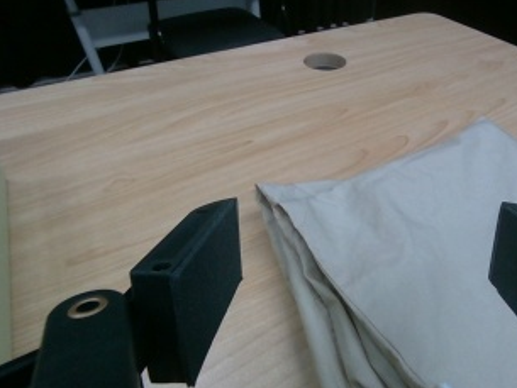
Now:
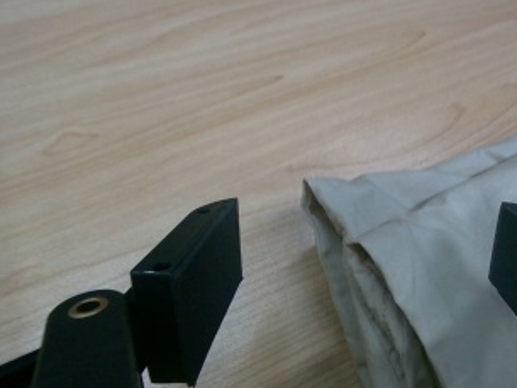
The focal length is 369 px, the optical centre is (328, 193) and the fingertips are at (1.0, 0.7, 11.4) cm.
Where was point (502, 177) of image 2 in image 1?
[364, 175]
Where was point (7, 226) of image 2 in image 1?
[85, 227]
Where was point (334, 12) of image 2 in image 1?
[288, 101]
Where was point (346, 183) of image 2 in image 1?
[280, 185]
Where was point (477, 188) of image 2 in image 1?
[349, 181]
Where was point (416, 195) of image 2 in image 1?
[317, 188]
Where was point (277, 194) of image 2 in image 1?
[245, 204]
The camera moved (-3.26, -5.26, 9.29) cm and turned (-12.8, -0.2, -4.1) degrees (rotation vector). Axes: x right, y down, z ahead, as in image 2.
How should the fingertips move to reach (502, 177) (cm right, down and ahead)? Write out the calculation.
Same point in image 1: (364, 175)
Lens distortion: small
Without the rotation = (364, 175) rotated by (12.8, 0.2, 4.1) degrees = (371, 93)
Disparity in x = 371 - 502 = -131 px
Pixels from centre = 371 - 328 = 43 px
Depth = (focal length × move right - pixels from centre × move ahead) / disparity = (369 × (-3.26) - 43 × 9.29) / (-131) = (-1202.94 - 399.47) / (-131) = -1602.41 / (-131) = 12.2 cm
Right of the camera = (x - centre x) × depth / focal length = (502 - 328) × 12.2 / 369 = 5.8 cm
Down from the camera = (y - centre y) × depth / focal length = (177 - 193) × 12.2 / 369 = -0.5 cm
Offset = (right, down, depth) - fingertips = (5.8, -0.5, 12.2) - (1.0, 0.7, 11.4) = (4.8, -1.2, 0.8) cm
Between the fingers? maybe
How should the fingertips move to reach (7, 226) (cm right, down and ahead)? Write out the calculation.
Same point in image 1: (85, 227)
Lens distortion: small
Without the rotation = (85, 227) rotated by (12.8, 0.2, 4.1) degrees = (86, 127)
Disparity in y = 127 - 226 = -99 px
Pixels from centre = 127 - 193 = -66 px
Depth = (focal length × move down - pixels from centre × move ahead) / disparity = (369 × (-5.26) - (-66) × 9.29) / (-99) = (-1940.94 - (-613.14)) / (-99) = -1327.8 / (-99) = 13.4 cm
Right of the camera = (x - centre x) × depth / focal length = (7 - 328) × 13.4 / 369 = -11.7 cm
Down from the camera = (y - centre y) × depth / focal length = (226 - 193) × 13.4 / 369 = 1.2 cm
Offset = (right, down, depth) - fingertips = (-11.7, 1.2, 13.4) - (1.0, 0.7, 11.4) = (-12.7, 0.5, 2.0) cm
Between the fingers? no
